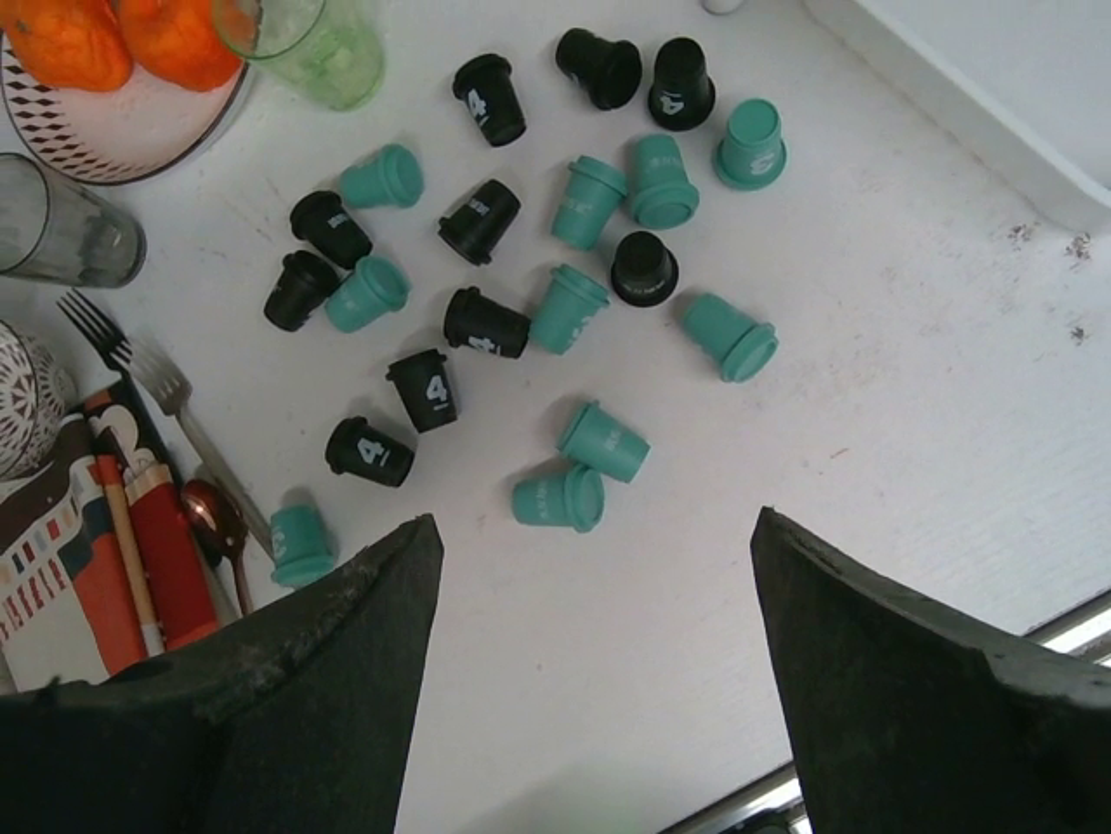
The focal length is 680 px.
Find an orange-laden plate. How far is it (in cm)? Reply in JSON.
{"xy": [122, 131], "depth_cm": 46.3}
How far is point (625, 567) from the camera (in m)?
0.374
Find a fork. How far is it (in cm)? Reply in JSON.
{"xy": [148, 374], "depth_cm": 45.8}
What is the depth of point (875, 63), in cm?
35.4
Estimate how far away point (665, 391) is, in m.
0.373
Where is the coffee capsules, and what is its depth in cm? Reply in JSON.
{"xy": [568, 308], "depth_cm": 35.9}
